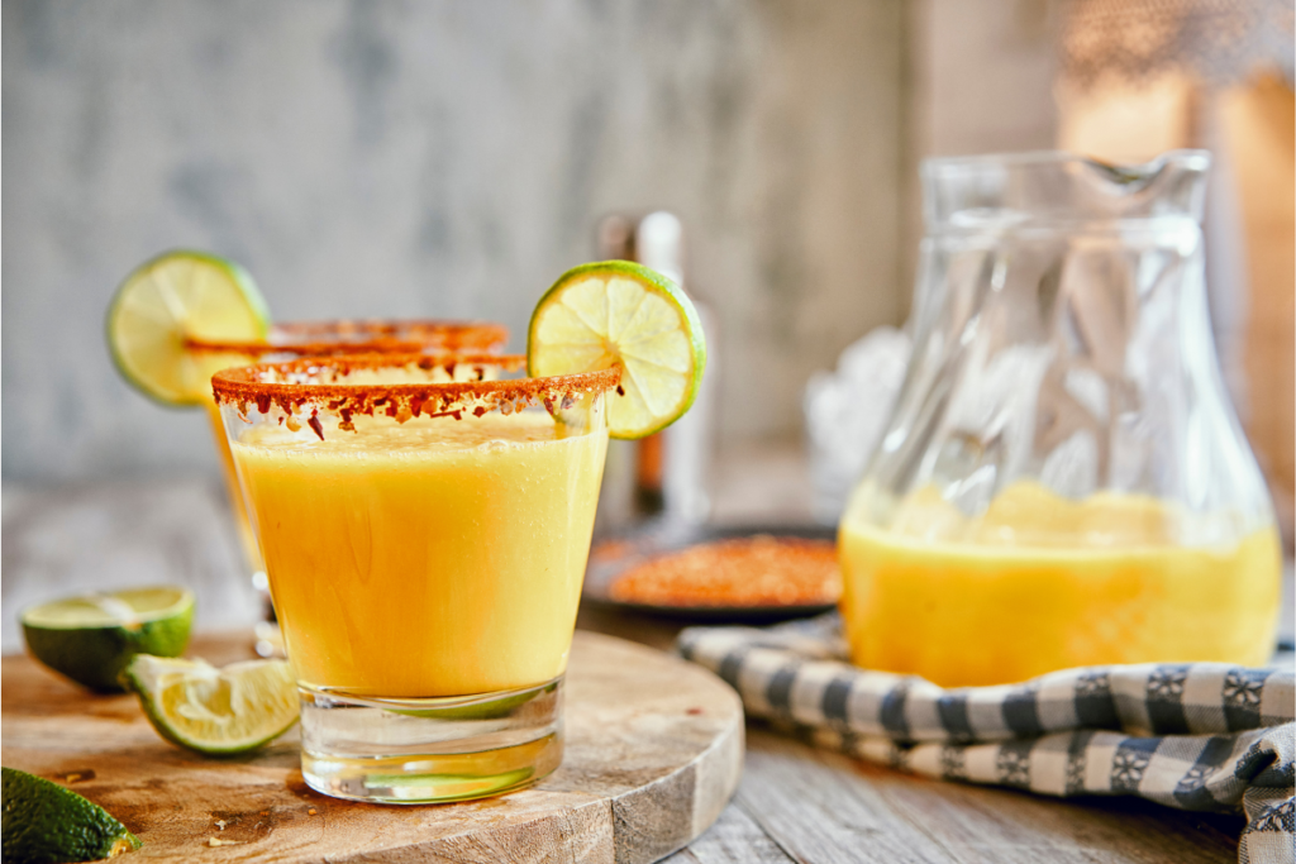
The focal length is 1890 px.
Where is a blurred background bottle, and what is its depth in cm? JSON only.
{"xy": [682, 443], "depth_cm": 94.5}
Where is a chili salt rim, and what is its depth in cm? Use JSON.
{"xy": [401, 395], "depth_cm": 40.9}
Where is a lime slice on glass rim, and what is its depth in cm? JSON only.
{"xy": [623, 338], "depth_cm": 44.8}
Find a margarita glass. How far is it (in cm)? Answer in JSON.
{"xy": [423, 559], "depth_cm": 42.8}
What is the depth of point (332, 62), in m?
1.231
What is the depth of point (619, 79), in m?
1.311
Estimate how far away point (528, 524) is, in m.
0.434
